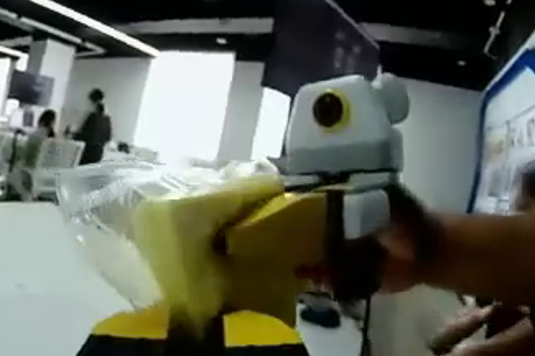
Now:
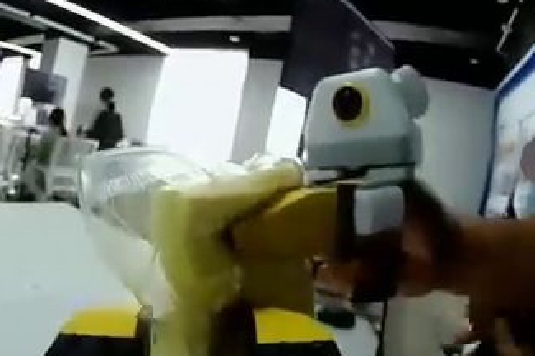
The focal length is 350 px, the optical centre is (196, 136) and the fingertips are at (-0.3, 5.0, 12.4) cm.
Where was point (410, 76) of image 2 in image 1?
[391, 83]
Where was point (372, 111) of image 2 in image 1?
[353, 117]
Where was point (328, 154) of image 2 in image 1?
[309, 159]
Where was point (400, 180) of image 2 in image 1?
[385, 184]
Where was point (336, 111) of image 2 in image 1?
[317, 117]
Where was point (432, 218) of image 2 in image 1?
[413, 220]
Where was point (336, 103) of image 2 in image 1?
[317, 109]
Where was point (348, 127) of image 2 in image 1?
[329, 133]
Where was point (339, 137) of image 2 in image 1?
[320, 143]
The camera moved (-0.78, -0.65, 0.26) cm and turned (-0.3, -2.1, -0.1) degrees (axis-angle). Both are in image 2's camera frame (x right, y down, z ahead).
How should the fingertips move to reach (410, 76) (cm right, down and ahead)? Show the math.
Match in image 1: (391, 83)
Lens distortion: too large to triangulate
Depth: about 21.1 cm
Right of the camera: about 15.1 cm
Down from the camera: about -4.2 cm
Offset = (right, down, depth) - fingertips = (15.1, -4.2, 21.1) - (-0.3, 5.0, 12.4) = (15.4, -9.2, 8.7) cm
Between the fingers? no
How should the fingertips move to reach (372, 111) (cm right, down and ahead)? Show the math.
Match in image 1: (353, 117)
Lens distortion: too large to triangulate
Depth: about 21.1 cm
Right of the camera: about 11.7 cm
Down from the camera: about -1.7 cm
Offset = (right, down, depth) - fingertips = (11.7, -1.7, 21.1) - (-0.3, 5.0, 12.4) = (12.0, -6.7, 8.7) cm
Between the fingers? no
